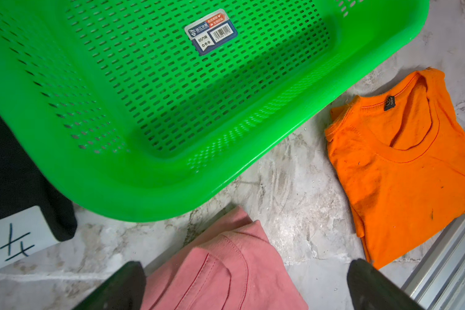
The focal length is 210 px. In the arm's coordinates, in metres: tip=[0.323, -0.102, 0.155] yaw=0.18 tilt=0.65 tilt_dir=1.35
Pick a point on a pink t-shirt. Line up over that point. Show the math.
Pink t-shirt: pixel (223, 285)
Where the gripper would land: (211, 215)
Error right in the image ≈ 0.010 m
Error up in the image ≈ -0.059 m
Image right, in the arm's axes = (cos(yaw), sin(yaw)) = (cos(0.18), sin(0.18)) = (0.984, 0.179)
Image up, in the arm's axes = (-sin(yaw), cos(yaw)) = (-0.179, 0.984)
Move = error right × image right + error up × image up = 0.010 × (0.984, 0.179) + (-0.059) × (-0.179, 0.984) = (0.020, -0.056) m
Target = tip + move = (0.323, -0.102) + (0.020, -0.056) = (0.343, -0.158) m
Distance to move = √(0.020² + (-0.056)²) = 0.059 m
Lined up before moving (within 0.02 m)? 0.059 ≥ 0.02, so no
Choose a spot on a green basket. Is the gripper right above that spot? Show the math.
Green basket: pixel (141, 122)
Where the gripper would land: (211, 215)
Error right in the image ≈ -0.075 m
Error up in the image ≈ 0.092 m
Image right, in the arm's axes = (cos(yaw), sin(yaw)) = (cos(0.18), sin(0.18)) = (0.984, 0.179)
Image up, in the arm's axes = (-sin(yaw), cos(yaw)) = (-0.179, 0.984)
Move = error right × image right + error up × image up = -0.075 × (0.984, 0.179) + 0.092 × (-0.179, 0.984) = (-0.090, 0.077) m
Target = tip + move = (0.323, -0.102) + (-0.090, 0.077) = (0.233, -0.025) m
Distance to move = √((-0.090)² + 0.077²) = 0.118 m
Lined up (within 0.02 m)? 0.118 ≥ 0.02, so no
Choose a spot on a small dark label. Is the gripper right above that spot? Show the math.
Small dark label: pixel (390, 103)
Where the gripper would land: (211, 215)
Error right in the image ≈ 0.249 m
Error up in the image ≈ 0.140 m
Image right, in the arm's axes = (cos(yaw), sin(yaw)) = (cos(0.18), sin(0.18)) = (0.984, 0.179)
Image up, in the arm's axes = (-sin(yaw), cos(yaw)) = (-0.179, 0.984)
Move = error right × image right + error up × image up = 0.249 × (0.984, 0.179) + 0.140 × (-0.179, 0.984) = (0.220, 0.182) m
Target = tip + move = (0.323, -0.102) + (0.220, 0.182) = (0.543, 0.080) m
Distance to move = √(0.220² + 0.182²) = 0.286 m
Lined up (within 0.02 m)? 0.286 ≥ 0.02, so no
